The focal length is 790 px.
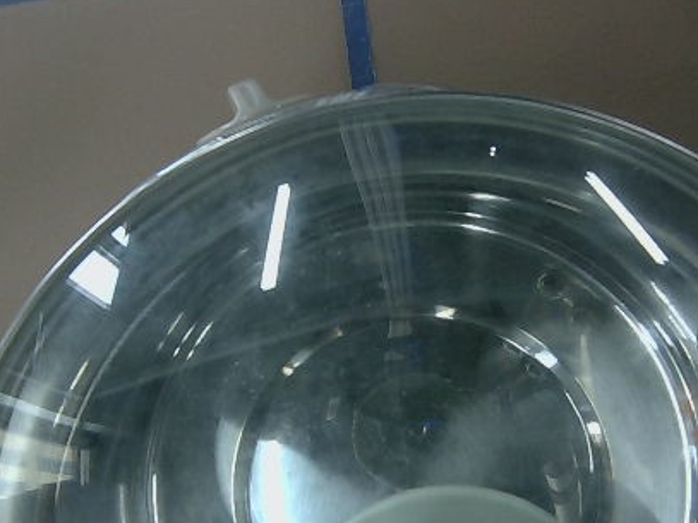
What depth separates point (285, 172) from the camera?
20.9cm

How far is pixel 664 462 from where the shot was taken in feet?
0.832

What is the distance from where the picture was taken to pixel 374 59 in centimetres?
31.8

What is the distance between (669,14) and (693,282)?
14.6cm

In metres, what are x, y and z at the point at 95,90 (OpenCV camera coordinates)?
(-0.100, -0.068, 0.325)

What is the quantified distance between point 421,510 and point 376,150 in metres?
0.094

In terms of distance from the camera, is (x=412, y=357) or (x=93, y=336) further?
(x=412, y=357)

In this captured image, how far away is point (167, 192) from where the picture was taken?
0.649ft

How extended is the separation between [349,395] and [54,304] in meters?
0.115

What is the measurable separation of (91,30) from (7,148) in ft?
0.189

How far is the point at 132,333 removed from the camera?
222 millimetres

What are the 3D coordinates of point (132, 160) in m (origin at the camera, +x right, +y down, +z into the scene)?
(-0.086, -0.040, 0.323)

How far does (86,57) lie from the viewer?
0.325 metres

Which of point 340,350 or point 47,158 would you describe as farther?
point 47,158

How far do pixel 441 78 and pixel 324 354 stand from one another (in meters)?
0.121

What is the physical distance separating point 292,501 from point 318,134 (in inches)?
5.61

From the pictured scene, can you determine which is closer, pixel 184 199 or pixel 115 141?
pixel 184 199

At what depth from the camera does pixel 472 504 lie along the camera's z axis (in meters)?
0.157

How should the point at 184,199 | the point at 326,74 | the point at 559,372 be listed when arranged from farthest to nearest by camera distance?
the point at 326,74 > the point at 559,372 > the point at 184,199

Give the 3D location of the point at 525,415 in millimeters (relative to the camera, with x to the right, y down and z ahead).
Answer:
(62, 54, 274)

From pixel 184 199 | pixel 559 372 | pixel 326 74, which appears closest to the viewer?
pixel 184 199

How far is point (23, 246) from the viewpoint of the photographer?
0.325m

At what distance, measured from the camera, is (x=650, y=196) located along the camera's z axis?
19.8 cm
